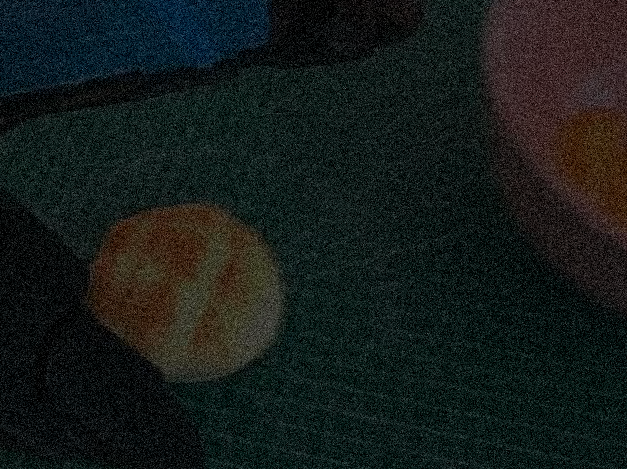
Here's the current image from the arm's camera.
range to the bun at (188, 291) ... 26.1 centimetres
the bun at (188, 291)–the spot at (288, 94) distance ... 14.6 centimetres
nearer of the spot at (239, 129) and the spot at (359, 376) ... the spot at (359, 376)
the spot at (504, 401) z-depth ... 28.7 centimetres
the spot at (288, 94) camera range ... 36.5 centimetres
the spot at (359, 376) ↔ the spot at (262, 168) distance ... 11.3 centimetres
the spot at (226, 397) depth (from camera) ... 28.4 centimetres
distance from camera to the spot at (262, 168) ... 34.1 centimetres
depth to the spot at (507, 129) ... 23.7 centimetres
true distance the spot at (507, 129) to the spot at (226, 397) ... 15.1 centimetres
